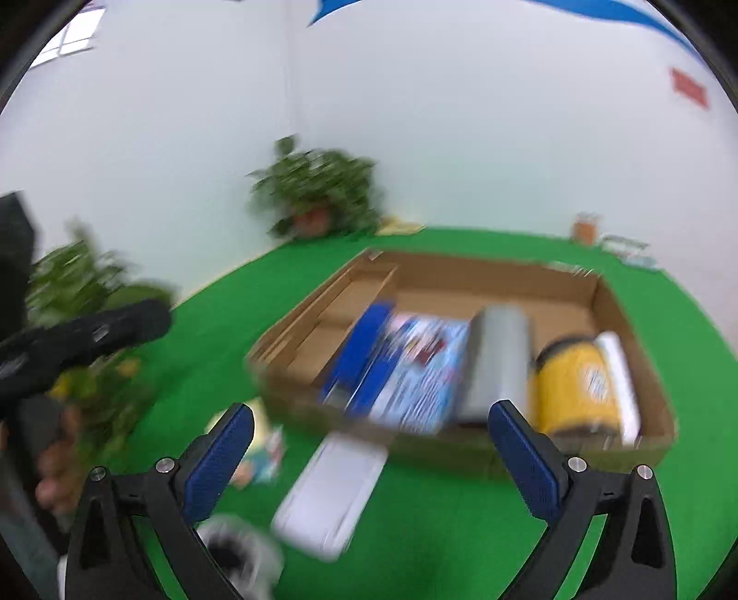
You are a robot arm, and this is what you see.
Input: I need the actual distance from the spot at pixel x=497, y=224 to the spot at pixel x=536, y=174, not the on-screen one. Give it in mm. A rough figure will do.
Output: I'd say 211 mm.
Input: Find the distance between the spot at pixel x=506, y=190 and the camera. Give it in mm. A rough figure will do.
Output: Close to 721 mm.
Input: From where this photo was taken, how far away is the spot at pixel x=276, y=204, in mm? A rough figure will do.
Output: It's about 896 mm away.
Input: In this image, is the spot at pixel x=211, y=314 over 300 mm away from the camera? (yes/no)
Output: yes
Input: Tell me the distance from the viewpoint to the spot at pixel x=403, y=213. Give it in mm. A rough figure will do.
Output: I'd say 926 mm.
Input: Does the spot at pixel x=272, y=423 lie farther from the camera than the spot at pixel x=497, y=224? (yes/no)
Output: no
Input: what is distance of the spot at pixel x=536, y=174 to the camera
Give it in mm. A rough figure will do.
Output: 648 mm, roughly.
